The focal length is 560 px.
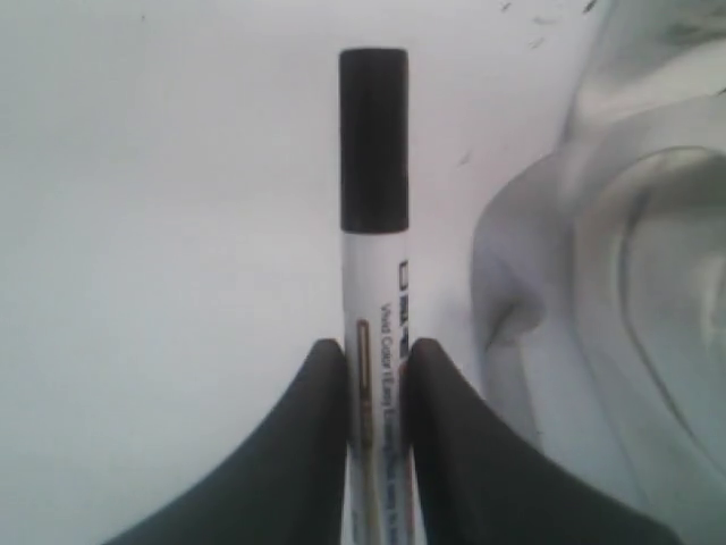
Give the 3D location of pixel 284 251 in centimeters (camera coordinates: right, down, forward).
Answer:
(-3.3, 0.2, 23.5)

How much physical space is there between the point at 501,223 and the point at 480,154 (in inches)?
1.25

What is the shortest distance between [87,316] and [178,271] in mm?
37

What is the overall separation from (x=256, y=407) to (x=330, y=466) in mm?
157

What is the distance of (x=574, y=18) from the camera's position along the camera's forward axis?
0.830 feet

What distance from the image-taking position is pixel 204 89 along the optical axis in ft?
0.732

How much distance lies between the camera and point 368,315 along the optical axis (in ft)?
0.331

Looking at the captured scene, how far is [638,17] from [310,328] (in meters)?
0.203

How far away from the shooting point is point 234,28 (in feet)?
0.734

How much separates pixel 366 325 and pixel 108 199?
0.515ft

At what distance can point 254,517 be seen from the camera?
0.062 metres

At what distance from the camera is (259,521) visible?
60 millimetres

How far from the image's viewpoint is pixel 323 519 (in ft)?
0.245

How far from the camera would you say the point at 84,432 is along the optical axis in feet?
0.724

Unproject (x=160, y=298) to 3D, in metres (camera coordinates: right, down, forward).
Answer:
(-0.081, 0.020, 0.225)

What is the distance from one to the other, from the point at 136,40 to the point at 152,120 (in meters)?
0.030

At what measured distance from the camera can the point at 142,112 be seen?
21.9 centimetres

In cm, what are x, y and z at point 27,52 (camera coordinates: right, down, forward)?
(-12.3, -7.2, 20.8)
